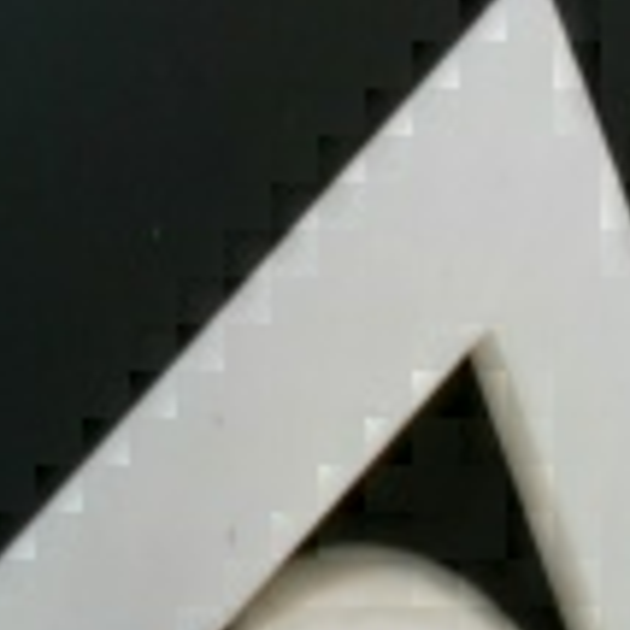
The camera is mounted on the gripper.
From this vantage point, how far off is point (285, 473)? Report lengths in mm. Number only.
122
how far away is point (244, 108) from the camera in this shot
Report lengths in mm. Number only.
151
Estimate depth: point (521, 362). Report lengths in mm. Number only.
123
